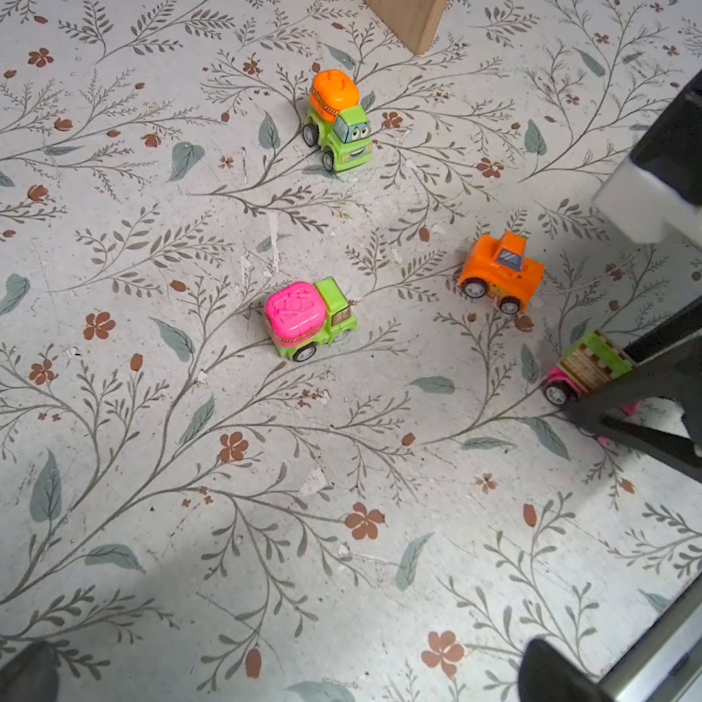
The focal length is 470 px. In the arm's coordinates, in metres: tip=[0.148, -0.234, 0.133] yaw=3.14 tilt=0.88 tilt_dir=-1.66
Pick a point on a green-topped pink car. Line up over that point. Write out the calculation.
Green-topped pink car: pixel (590, 366)
Spot straight below the gripper: (254, 643)
Gap right in the picture ≈ 0.171 m
Gap up in the picture ≈ 0.118 m
Picture right, in the arm's axes = (cos(yaw), sin(yaw)) = (cos(3.14), sin(3.14)) = (-1.000, 0.002)
Picture up, in the arm's axes = (-sin(yaw), cos(yaw)) = (-0.002, -1.000)
Move = gap right × picture right + gap up × picture up = 0.171 × (-1.000, 0.002) + 0.118 × (-0.002, -1.000) = (-0.171, -0.118) m
Target = tip + move = (0.148, -0.234) + (-0.171, -0.118) = (-0.023, -0.352) m
Distance to move = √((-0.171)² + (-0.118)²) = 0.208 m
Already lined up (within 0.02 m)? 0.208 ≥ 0.02, so no
